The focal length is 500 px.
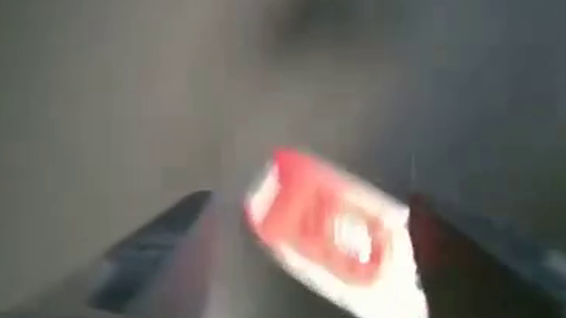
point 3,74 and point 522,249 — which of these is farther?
point 3,74

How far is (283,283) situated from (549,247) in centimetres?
13.6

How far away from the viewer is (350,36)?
10.69 inches

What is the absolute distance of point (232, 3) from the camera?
0.273 metres

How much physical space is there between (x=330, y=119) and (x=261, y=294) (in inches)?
3.77

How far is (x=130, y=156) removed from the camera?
0.262 metres

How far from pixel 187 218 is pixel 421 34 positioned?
220 mm

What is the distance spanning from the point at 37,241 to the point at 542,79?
10.99 inches

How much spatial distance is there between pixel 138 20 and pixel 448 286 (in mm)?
235

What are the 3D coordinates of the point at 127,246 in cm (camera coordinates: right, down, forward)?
(-2.4, 1.3, 7.7)

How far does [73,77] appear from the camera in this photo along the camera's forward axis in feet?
0.877

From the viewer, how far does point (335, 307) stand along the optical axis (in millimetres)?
254

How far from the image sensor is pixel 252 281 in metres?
0.255

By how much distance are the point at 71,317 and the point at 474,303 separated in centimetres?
5.9

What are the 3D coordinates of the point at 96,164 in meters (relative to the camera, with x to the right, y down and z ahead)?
(-0.099, 0.003, 0.262)

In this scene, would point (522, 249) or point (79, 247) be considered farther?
point (79, 247)

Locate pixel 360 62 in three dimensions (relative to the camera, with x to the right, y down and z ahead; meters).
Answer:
(0.042, -0.052, 0.270)

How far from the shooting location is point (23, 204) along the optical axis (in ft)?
0.849

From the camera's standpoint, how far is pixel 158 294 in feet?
0.220

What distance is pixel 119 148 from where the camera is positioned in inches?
10.35
